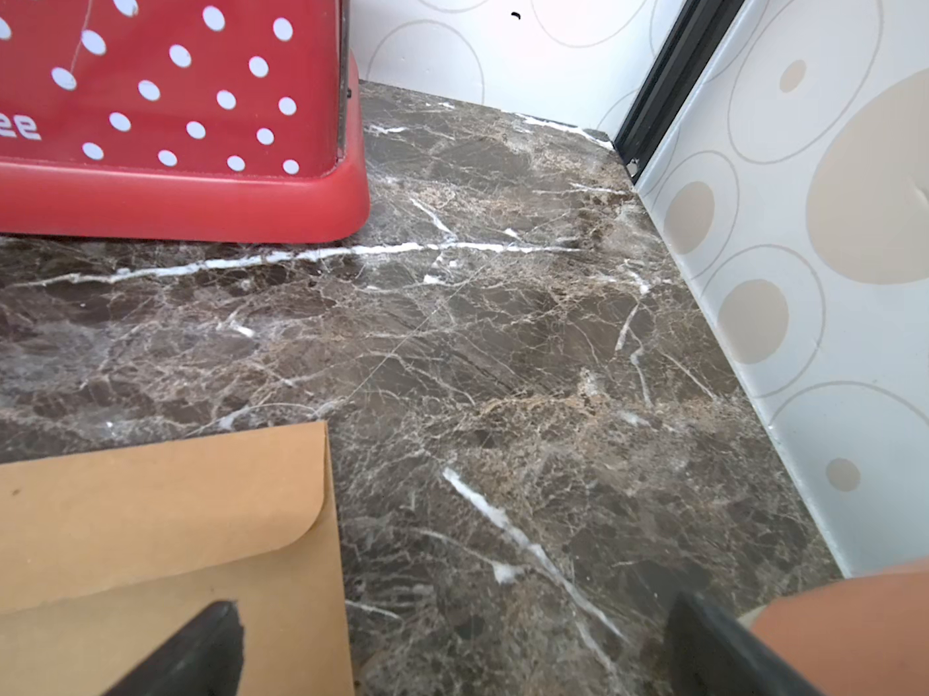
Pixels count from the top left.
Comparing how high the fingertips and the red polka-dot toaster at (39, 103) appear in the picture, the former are lower.
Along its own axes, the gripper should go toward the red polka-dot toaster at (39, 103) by 14.3 cm left and 9.5 cm up.
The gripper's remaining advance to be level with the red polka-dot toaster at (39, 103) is 10.7 cm.
